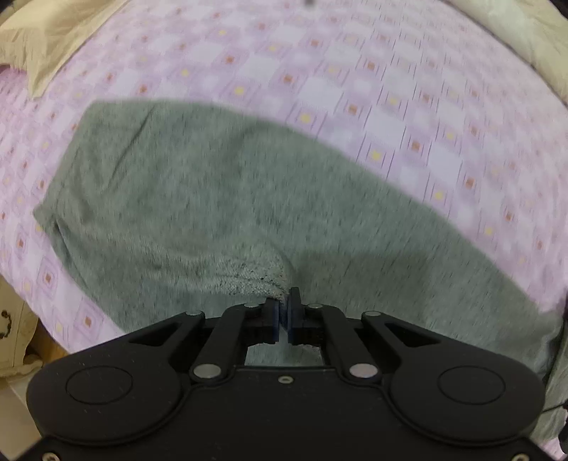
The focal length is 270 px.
[request] Not the pixel distance, the real one: how far is the spot at (x=125, y=300) from the pink patterned bed sheet located at (x=355, y=89)?
a. 32.0 centimeters
b. 16.8 centimeters
c. 116.2 centimeters
d. 61.0 centimeters
[reply] a
[request] Not the pixel distance, the real one: how far is the spot at (x=295, y=327) from the spot at (x=363, y=57)?
a. 33.1 centimeters
b. 56.9 centimeters
[reply] a
[request] Not the pixel distance, the real one: how far is the spot at (x=118, y=347) from the spot at (x=99, y=140)?
a. 26.6 centimeters
b. 14.9 centimeters
[reply] a
